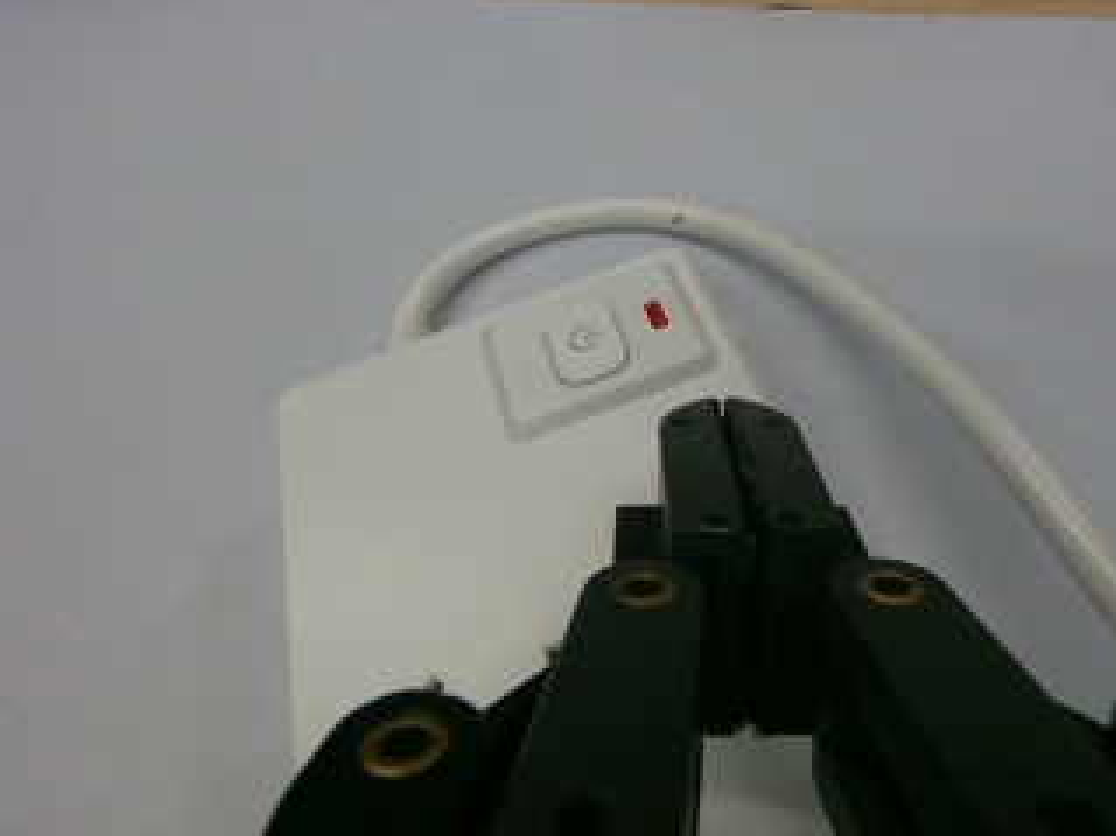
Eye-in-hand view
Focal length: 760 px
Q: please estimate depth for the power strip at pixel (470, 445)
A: 13.1cm.
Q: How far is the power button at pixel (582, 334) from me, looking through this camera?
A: 13.7cm.
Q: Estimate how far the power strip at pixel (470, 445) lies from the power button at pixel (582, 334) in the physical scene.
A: 2.8cm.
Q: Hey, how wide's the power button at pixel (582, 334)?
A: 1.2cm.
